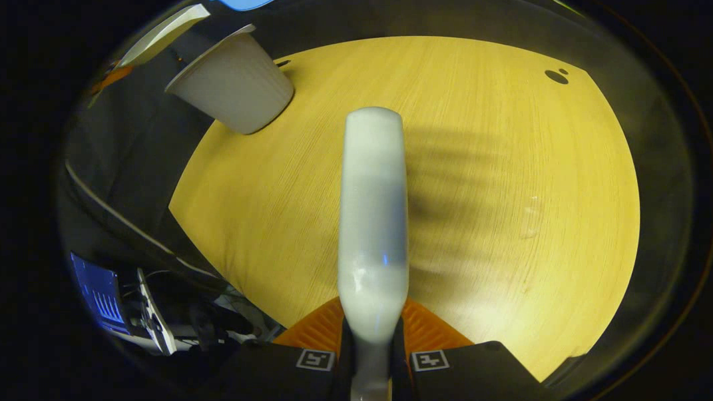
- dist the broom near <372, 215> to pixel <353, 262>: 1.1 in
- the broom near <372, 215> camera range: 4.0 in
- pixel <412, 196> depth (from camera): 9.4 in
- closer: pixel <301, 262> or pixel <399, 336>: pixel <399, 336>
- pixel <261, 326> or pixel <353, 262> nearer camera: pixel <353, 262>
